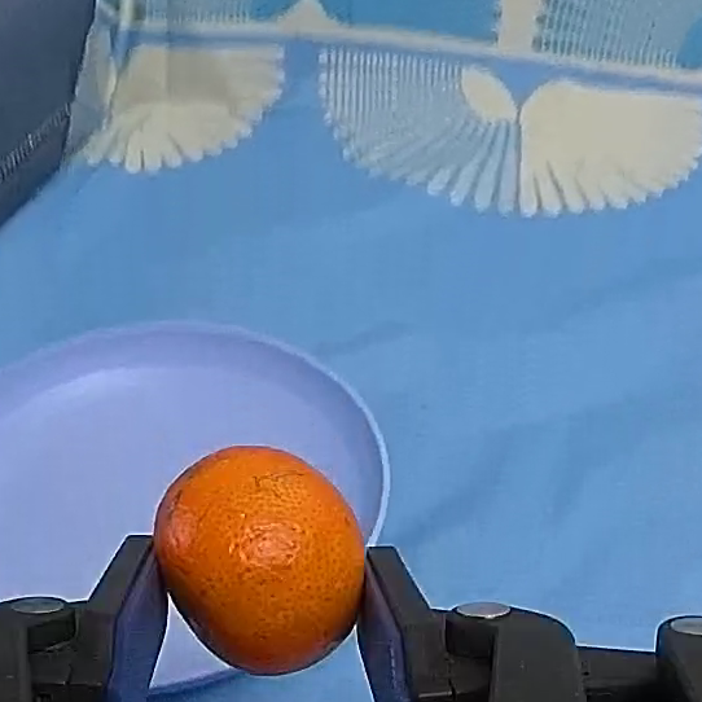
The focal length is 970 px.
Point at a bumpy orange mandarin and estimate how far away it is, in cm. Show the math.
Pixel: (259, 557)
Edges: (182, 615), (345, 499)
Span in pixels = √((345 - 182)² + (615 - 499)²) = 200 px
Actual span ≈ 2.7 cm
Distance from the camera = focal length × actual span / span in pixels = 970 × 2.7 / 200 = 13.1 cm
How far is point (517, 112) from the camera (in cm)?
63.2
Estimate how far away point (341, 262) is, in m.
0.53
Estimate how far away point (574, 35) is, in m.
0.63
